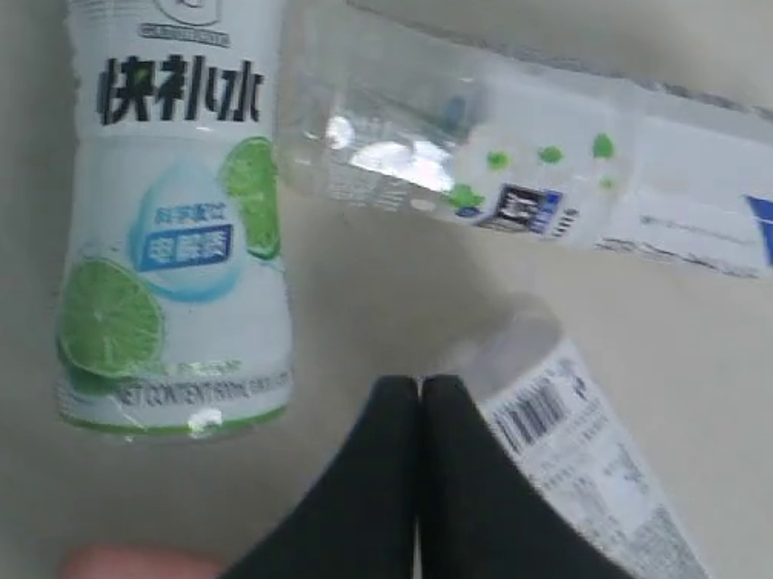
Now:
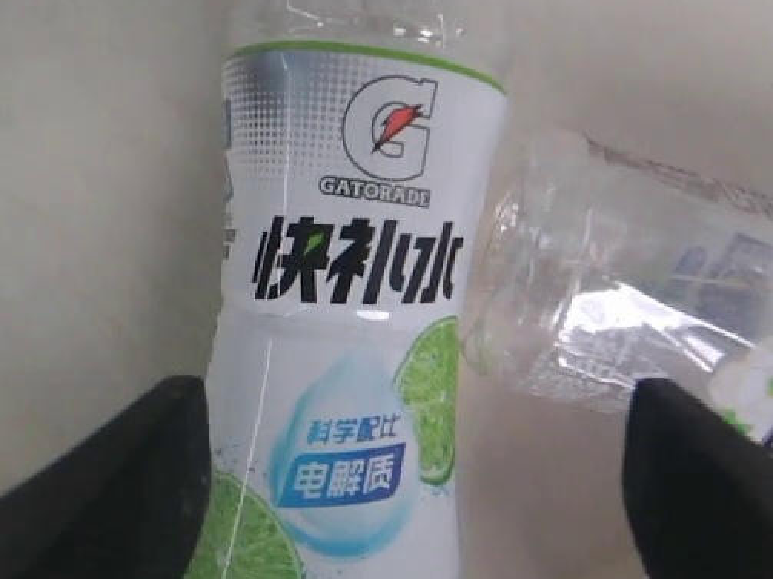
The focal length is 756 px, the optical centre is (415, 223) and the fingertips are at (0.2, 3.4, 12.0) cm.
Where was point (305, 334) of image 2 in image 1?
[143, 146]
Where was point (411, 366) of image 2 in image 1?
[231, 169]
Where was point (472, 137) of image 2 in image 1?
out of view
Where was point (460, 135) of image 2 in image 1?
out of view
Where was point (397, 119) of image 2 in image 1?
out of view
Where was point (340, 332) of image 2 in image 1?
[170, 142]
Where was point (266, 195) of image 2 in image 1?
[99, 44]
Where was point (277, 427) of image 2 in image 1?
[130, 216]
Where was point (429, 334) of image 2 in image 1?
[244, 147]
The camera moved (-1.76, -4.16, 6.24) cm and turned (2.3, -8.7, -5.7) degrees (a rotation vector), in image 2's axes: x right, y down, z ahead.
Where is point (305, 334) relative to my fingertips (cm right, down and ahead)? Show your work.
Match in image 1: (143, 146)
Lens distortion: small
Without the rotation = (143, 146) rotated by (-2.3, 8.7, 5.7) degrees = (274, 159)
Disparity in y = 159 - 334 = -175 px
Pixels from centre = 159 - 223 = -64 px
Depth = (focal length · move down - pixels from centre · move ahead) / disparity = (756 · (-4.16) - (-64) · 6.24) / (-175) = (-3144.96 - (-399.36)) / (-175) = -2745.6 / (-175) = 15.7 cm
Right of the camera = (x - centre x) · depth / focal length = (305 - 415) · 15.7 / 756 = -2.3 cm
Down from the camera = (y - centre y) · depth / focal length = (334 - 223) · 15.7 / 756 = 2.3 cm
From the fingertips = (right, down, depth) - fingertips = (-2.3, 2.3, 15.7) - (0.2, 3.4, 12.0) = (-2.5, -1.1, 3.7) cm
Would the fingertips close on that exact spot? no
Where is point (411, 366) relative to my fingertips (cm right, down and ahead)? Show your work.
Match in image 1: (231, 169)
Lens distortion: small
Without the rotation = (231, 169) rotated by (-2.3, 8.7, 5.7) degrees = (354, 188)
Disparity in y = 188 - 366 = -178 px
Pixels from centre = 188 - 223 = -35 px
Depth = (focal length · move down - pixels from centre · move ahead) / disparity = (756 · (-4.16) - (-35) · 6.24) / (-178) = (-3144.96 - (-218.4)) / (-178) = -2926.56 / (-178) = 16.4 cm
Right of the camera = (x - centre x) · depth / focal length = (411 - 415) · 16.4 / 756 = -0.1 cm
Down from the camera = (y - centre y) · depth / focal length = (366 - 223) · 16.4 / 756 = 3.1 cm
From the fingertips = (right, down, depth) - fingertips = (-0.1, 3.1, 16.4) - (0.2, 3.4, 12.0) = (-0.3, -0.3, 4.4) cm
Would the fingertips close on that exact spot? no
